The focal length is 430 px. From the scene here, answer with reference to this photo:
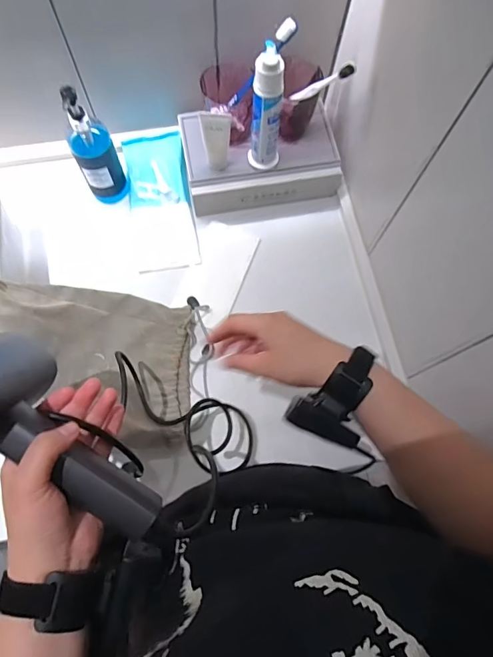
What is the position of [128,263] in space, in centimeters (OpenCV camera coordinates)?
(-19.4, -10.7, 70.8)

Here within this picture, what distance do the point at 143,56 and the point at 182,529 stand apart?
72.8 cm

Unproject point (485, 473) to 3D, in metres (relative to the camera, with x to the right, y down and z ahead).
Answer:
(0.195, 0.118, 0.351)

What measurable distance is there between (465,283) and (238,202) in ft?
1.267

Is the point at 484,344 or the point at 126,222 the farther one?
the point at 126,222

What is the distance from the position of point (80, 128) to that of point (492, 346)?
58.6cm

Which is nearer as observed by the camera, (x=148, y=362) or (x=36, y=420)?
(x=36, y=420)

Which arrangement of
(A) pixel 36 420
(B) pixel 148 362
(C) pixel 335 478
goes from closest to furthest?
(A) pixel 36 420 < (C) pixel 335 478 < (B) pixel 148 362

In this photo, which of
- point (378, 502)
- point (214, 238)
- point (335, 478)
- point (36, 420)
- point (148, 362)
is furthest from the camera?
point (214, 238)

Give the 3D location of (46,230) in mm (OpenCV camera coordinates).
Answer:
(-331, -161, 711)

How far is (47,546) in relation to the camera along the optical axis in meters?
0.300

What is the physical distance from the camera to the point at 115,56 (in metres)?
0.700

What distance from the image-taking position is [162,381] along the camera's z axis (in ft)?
2.070

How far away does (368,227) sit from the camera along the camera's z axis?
690mm

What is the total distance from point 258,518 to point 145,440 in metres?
0.259

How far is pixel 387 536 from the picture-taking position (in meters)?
0.348

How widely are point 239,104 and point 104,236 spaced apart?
30.3 cm

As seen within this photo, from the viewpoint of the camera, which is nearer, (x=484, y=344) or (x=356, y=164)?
(x=484, y=344)

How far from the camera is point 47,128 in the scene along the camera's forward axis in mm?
749

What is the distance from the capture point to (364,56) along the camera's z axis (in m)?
0.584

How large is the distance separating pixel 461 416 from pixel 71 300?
20.50 inches

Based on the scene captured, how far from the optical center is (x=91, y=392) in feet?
1.152

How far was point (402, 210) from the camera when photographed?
21.48 inches
